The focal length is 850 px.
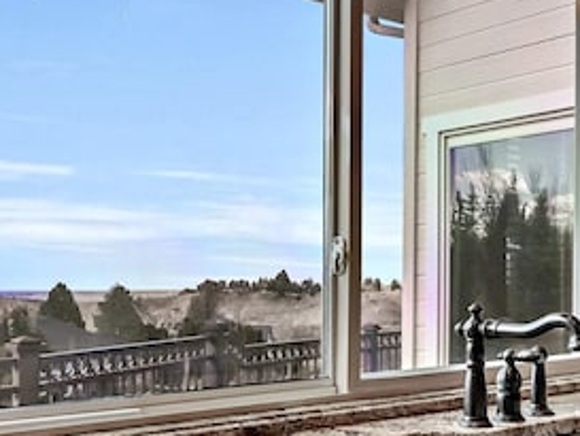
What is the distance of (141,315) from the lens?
1559 millimetres

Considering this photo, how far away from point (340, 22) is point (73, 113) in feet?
1.99

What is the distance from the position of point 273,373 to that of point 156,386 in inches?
10.6

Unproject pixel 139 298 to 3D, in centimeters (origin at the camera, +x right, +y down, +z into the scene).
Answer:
(-27, 15, 156)

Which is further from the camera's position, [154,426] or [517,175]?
[517,175]

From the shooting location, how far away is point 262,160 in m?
1.75

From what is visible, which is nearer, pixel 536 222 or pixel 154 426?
pixel 154 426

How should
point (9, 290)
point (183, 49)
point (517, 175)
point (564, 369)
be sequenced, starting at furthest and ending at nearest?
point (517, 175) > point (564, 369) > point (183, 49) > point (9, 290)

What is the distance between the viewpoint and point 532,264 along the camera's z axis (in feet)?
8.05

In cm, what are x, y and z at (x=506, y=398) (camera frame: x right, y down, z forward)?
(45, 37, 170)

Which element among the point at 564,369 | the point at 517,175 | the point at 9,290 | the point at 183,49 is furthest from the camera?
the point at 517,175

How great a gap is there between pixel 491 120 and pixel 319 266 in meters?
1.14

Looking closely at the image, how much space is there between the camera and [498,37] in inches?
104

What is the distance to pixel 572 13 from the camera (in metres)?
2.52

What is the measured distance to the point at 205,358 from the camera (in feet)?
5.36

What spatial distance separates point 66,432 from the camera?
1372 mm

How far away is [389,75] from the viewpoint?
2228mm

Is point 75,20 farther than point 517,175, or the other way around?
point 517,175

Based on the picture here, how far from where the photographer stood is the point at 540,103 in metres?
2.63

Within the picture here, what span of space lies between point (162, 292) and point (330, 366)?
398 mm

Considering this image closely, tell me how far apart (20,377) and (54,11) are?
0.61 meters

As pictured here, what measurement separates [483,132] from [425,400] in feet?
3.77

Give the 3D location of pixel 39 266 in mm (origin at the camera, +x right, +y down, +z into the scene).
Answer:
(-413, 84, 1448)
